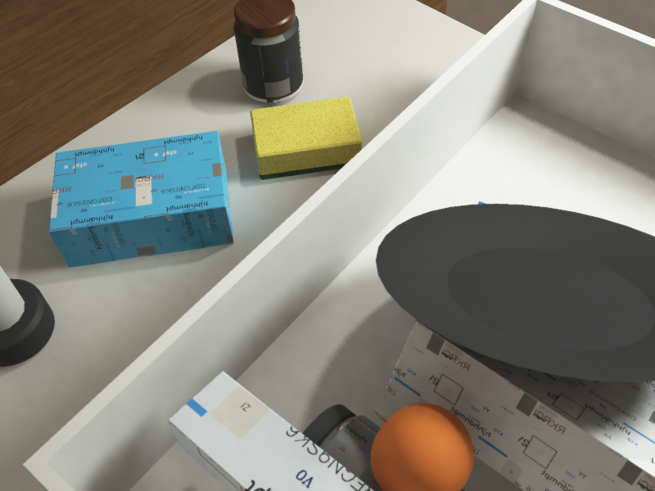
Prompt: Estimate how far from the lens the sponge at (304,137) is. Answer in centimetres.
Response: 71.5

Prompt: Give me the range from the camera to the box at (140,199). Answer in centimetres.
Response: 64.8

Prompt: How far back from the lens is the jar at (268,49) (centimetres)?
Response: 73.3

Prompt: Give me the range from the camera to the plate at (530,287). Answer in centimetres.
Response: 52.2

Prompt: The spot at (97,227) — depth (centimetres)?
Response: 63.5

